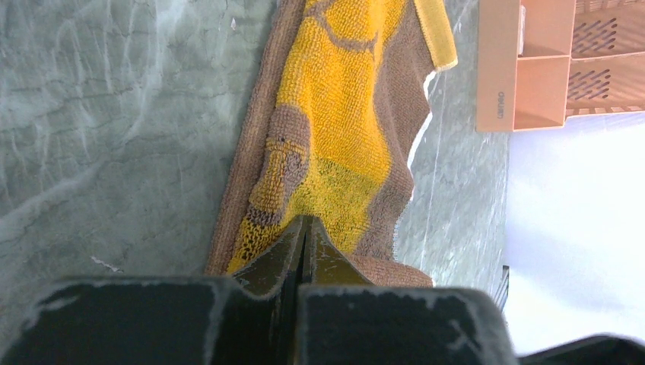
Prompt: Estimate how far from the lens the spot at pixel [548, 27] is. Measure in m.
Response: ~0.384 m

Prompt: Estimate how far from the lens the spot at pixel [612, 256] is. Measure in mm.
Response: ~611 mm

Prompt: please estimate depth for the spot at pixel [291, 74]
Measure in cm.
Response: ~13.5 cm

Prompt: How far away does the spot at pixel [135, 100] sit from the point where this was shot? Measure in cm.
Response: ~9.8 cm

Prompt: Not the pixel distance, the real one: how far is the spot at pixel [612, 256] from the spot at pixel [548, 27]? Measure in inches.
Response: ~19.0 in

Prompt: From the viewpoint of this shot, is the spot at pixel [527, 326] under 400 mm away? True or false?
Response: False

